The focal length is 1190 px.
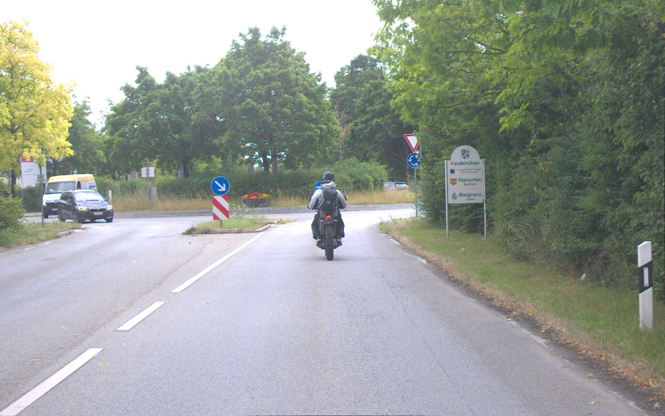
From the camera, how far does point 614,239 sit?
17.5 meters

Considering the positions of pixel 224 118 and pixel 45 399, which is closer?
pixel 45 399

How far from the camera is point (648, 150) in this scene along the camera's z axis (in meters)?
15.5

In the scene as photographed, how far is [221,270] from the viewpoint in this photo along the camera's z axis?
68.2 ft

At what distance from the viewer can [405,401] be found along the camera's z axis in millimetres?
8501

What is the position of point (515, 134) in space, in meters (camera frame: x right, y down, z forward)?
(4.14, -1.54, 26.55)

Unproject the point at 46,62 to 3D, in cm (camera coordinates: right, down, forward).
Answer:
(-922, -455, 3853)

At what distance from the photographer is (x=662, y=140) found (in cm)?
1388

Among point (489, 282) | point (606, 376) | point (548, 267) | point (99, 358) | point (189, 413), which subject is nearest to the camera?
point (189, 413)

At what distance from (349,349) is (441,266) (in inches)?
447

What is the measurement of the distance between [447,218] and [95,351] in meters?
28.3

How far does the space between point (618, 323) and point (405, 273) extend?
339 inches

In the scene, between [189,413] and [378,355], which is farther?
[378,355]

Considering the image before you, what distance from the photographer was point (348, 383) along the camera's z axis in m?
9.04

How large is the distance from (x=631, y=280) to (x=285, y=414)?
31.6 ft

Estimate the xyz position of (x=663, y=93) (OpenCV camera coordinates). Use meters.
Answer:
(3.83, -1.26, 13.64)

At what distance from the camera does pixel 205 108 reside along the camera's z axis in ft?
236

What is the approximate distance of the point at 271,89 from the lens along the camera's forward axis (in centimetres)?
6076

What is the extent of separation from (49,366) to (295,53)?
175 feet

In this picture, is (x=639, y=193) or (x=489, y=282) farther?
(x=489, y=282)

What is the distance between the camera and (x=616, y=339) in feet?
35.6

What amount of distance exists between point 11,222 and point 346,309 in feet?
78.7

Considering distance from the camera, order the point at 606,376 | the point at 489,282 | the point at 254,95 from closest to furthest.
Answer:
the point at 606,376
the point at 489,282
the point at 254,95
